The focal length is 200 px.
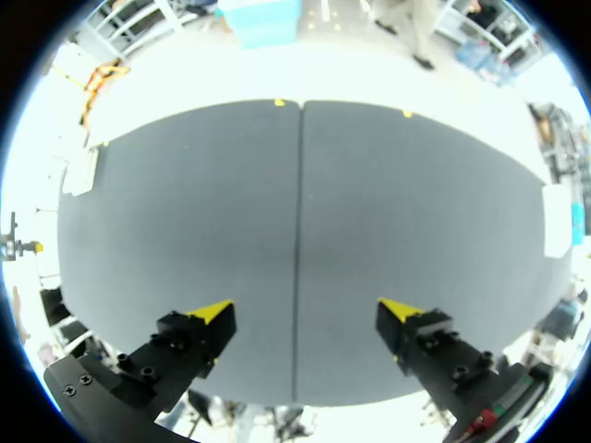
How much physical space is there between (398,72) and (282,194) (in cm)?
42.8

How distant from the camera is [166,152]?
0.33 metres

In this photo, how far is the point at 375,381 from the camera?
1.066 feet

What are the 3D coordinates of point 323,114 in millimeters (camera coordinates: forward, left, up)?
(328, -35, 220)

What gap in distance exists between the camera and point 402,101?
1.082ft

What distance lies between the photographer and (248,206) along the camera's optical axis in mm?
326

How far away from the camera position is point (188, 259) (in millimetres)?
325

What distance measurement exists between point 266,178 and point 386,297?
0.30 m

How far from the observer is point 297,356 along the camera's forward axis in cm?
32.5

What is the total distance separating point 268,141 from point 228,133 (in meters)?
0.09

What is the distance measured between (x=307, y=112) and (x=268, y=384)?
1.857 feet

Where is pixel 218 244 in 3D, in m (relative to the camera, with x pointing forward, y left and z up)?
(0.326, 0.154, -0.025)

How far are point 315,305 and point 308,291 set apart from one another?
0.093 ft

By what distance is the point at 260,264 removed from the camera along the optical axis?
0.33 meters

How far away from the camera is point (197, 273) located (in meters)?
0.33

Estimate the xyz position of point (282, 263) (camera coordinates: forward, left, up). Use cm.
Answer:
(32.6, 3.9, -5.6)

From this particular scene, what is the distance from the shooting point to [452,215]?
0.33 meters

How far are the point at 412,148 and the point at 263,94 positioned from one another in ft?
1.05
